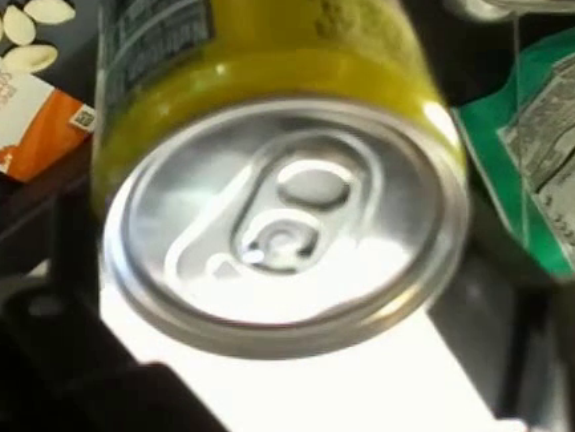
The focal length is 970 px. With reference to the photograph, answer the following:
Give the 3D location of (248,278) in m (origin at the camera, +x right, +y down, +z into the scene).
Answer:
(-0.006, 0.009, 0.150)

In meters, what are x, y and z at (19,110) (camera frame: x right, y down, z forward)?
(-0.111, -0.043, 0.392)

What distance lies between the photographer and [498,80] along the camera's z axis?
435mm

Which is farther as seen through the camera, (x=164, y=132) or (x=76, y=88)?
(x=76, y=88)

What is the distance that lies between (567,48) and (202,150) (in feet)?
0.995

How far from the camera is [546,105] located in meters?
0.402

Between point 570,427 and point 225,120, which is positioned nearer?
point 570,427

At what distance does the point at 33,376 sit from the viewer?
10.9 centimetres

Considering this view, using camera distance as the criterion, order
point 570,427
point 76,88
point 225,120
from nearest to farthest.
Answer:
point 570,427
point 225,120
point 76,88

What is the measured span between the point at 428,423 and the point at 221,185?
309 millimetres

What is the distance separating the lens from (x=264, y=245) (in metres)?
0.146

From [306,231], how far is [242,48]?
0.095 feet

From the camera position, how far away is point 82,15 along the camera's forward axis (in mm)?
369

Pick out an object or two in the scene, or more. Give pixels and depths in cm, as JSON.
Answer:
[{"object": "loose oval seeds", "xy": [17, 28], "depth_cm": 36.4}]

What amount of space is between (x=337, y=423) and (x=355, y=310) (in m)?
0.266

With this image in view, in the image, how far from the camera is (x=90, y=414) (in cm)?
9.5

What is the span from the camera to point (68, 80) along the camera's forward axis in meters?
0.388

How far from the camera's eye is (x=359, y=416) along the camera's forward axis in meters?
0.413
